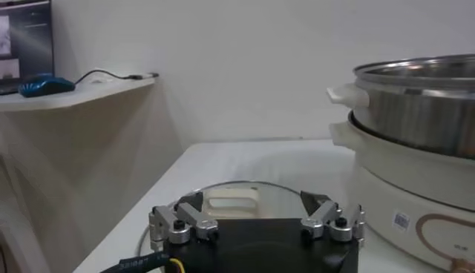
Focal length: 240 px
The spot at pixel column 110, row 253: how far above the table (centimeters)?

0.0 centimeters

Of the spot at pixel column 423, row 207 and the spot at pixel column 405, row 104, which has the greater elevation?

The spot at pixel column 405, row 104

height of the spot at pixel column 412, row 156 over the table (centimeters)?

13.5 centimeters

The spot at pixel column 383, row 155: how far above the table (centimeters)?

12.5 centimeters

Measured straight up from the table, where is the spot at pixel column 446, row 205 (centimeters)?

8.8 centimeters

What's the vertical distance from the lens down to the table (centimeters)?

26.0 centimeters

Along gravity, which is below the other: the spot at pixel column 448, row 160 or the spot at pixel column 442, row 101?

The spot at pixel column 448, row 160

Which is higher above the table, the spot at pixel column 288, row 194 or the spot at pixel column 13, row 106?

The spot at pixel column 13, row 106

